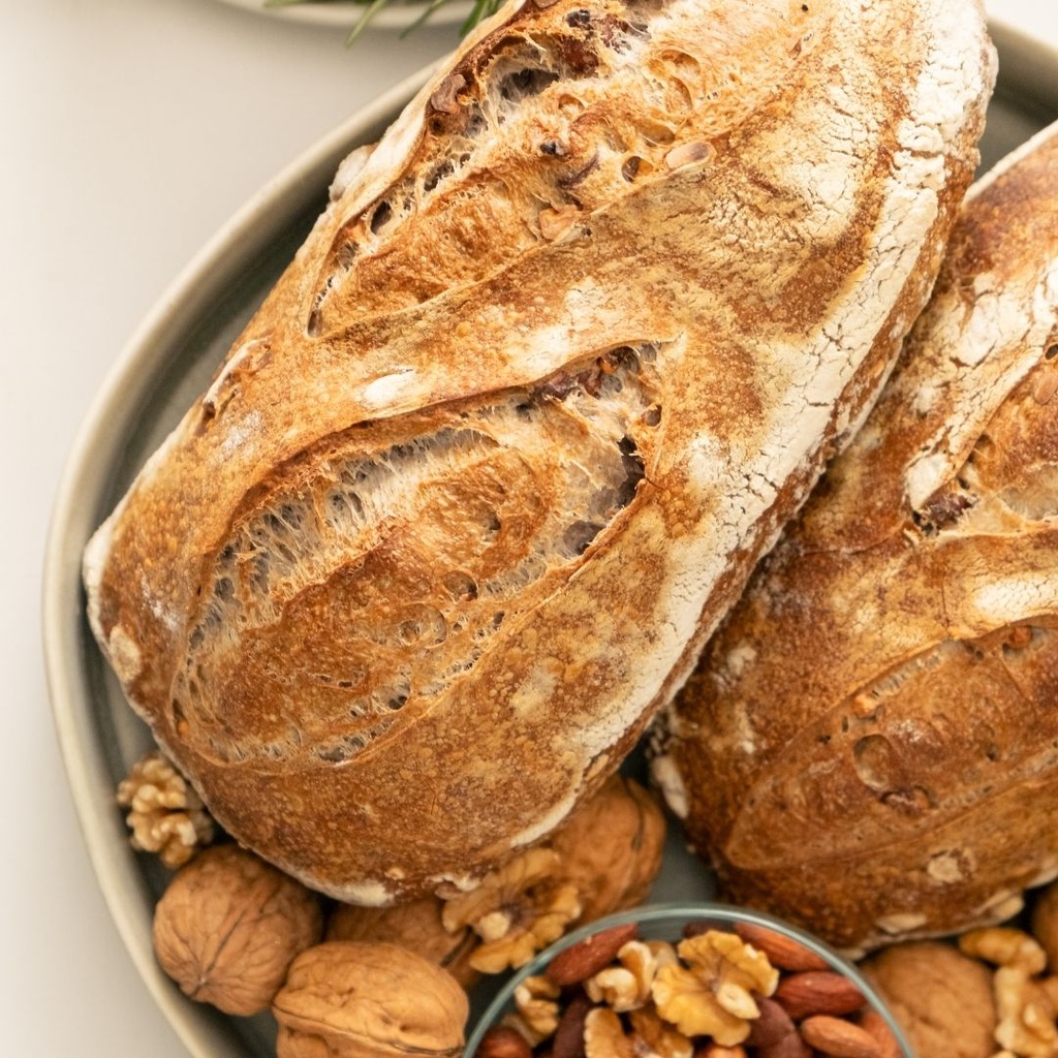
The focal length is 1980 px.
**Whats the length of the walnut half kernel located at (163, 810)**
About 1.0 inches

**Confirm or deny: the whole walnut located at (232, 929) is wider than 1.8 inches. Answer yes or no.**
No

